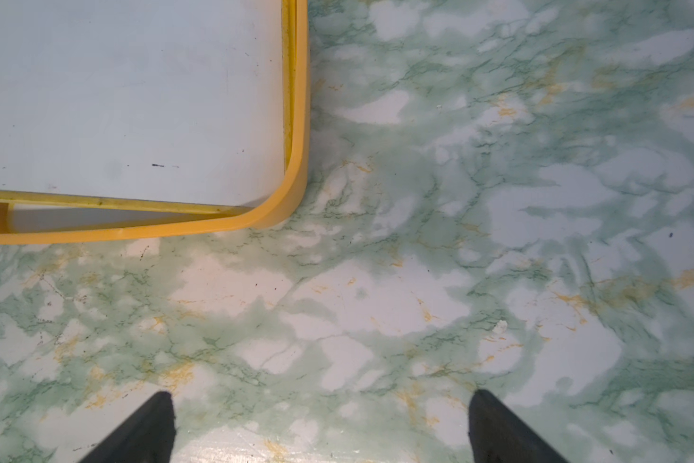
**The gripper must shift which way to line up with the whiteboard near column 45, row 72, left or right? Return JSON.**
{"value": "left"}

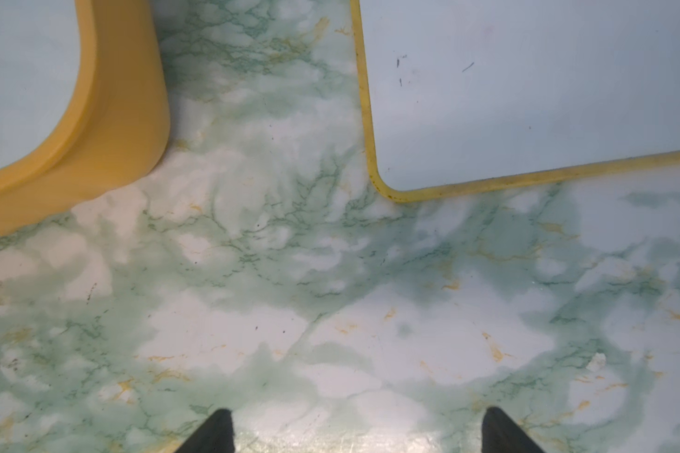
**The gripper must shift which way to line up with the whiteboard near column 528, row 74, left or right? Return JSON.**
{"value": "right"}

